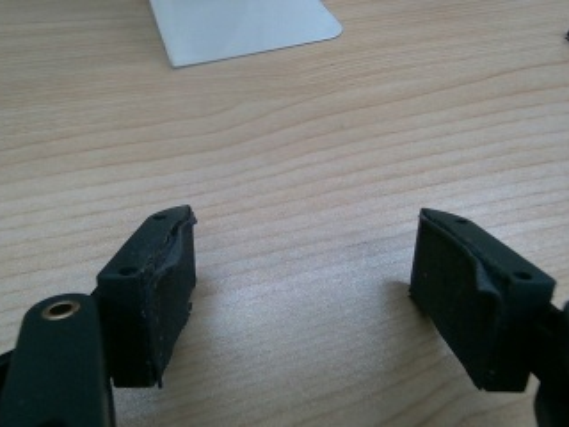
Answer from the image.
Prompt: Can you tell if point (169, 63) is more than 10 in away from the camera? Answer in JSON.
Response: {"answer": false}

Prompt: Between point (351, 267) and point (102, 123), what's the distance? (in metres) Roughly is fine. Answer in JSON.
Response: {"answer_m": 0.11}

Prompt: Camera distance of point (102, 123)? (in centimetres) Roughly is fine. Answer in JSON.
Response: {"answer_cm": 14}

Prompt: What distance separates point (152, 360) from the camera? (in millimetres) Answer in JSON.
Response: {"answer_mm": 67}

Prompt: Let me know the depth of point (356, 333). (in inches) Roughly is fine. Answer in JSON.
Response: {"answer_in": 4}

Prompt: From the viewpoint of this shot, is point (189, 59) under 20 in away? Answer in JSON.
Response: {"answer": true}

